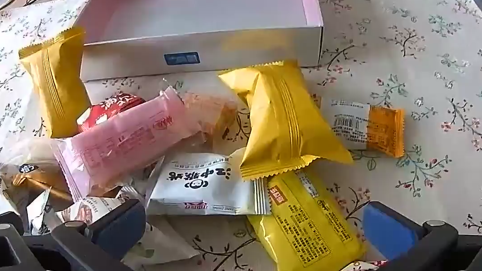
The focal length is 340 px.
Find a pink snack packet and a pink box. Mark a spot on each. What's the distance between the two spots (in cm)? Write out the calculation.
Pink snack packet: at (135, 137), depth ≈ 21.0 cm
Pink box: at (215, 7), depth ≈ 37.6 cm
Gap in the image plane ≈ 14.9 cm
Depth gap = 37.6 - 21.0 = 16.6 cm
Distance = sqrt(gap in the image plane^2 + depth gap^2) = sqrt(14.9^2 + 16.6^2) = 22.3 cm
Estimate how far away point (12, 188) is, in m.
0.21
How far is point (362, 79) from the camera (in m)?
0.30
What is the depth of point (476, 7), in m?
0.38
